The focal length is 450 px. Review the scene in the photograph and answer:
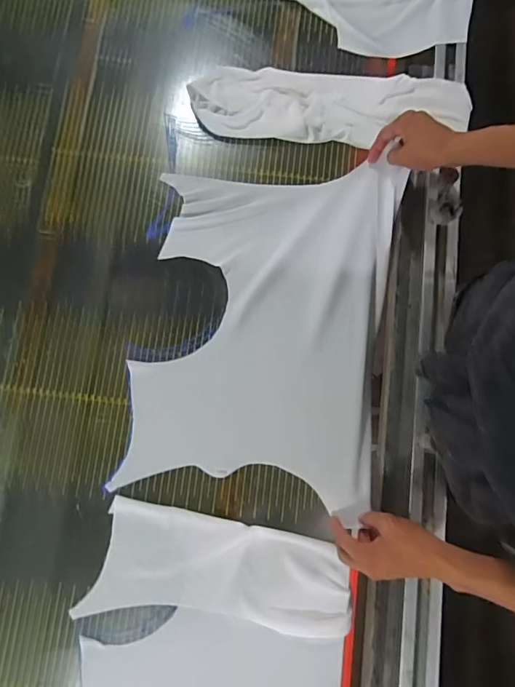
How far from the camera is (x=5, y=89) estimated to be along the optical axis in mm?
797

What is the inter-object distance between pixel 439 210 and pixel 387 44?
0.341 meters

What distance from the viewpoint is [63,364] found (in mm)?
679

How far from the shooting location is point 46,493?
659mm

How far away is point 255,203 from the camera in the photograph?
2.360ft

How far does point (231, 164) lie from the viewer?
2.397 feet

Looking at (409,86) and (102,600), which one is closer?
(102,600)

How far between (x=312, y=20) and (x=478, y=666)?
1913 millimetres

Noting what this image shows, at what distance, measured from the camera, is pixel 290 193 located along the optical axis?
28.29 inches

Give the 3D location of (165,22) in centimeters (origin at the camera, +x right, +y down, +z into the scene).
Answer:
(-16.5, -57.5, 79.9)

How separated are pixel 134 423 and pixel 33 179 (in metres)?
0.444

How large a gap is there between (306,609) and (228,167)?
0.674 metres

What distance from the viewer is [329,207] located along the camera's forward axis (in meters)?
0.703

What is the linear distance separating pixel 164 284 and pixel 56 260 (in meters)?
0.174

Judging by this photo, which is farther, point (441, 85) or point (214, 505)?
point (441, 85)

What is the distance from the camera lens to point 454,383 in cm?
51.5

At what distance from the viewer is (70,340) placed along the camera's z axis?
687 millimetres

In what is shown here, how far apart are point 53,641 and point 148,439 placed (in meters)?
0.305

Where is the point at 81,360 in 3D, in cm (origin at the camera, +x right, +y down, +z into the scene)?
(-26.7, 2.6, 67.9)

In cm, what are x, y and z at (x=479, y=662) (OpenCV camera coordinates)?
(75.0, 107.6, 150.4)

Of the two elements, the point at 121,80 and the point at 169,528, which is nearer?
the point at 169,528
